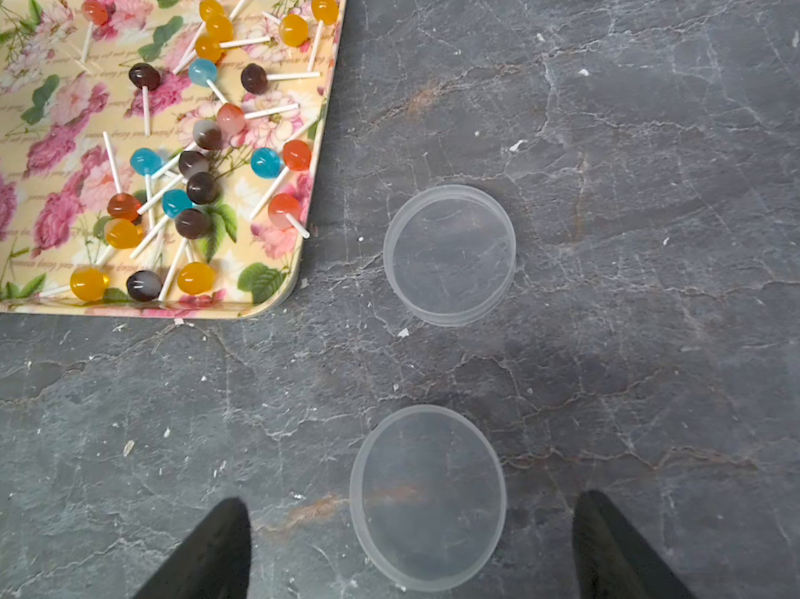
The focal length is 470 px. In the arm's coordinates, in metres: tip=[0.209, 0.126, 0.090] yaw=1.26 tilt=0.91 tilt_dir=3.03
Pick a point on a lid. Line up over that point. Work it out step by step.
Lid: pixel (428, 482)
Spot straight below the gripper: (463, 519)
Offset right in the image ≈ -0.012 m
Offset up in the image ≈ 0.011 m
Image right, in the arm's axes = (cos(yaw), sin(yaw)) = (cos(1.26), sin(1.26)) = (0.306, 0.952)
Image up, in the arm's axes = (-sin(yaw), cos(yaw)) = (-0.952, 0.306)
Move = offset right · image right + offset up · image up = -0.012 · (0.306, 0.952) + 0.011 · (-0.952, 0.306) = (-0.014, -0.008) m
Target = tip + move = (0.209, 0.126) + (-0.014, -0.008) = (0.195, 0.118) m
Length of the move = √((-0.014)² + (-0.008)²) = 0.016 m
Lined up before moving (within 0.02 m)? 0.016 < 0.02, so yes
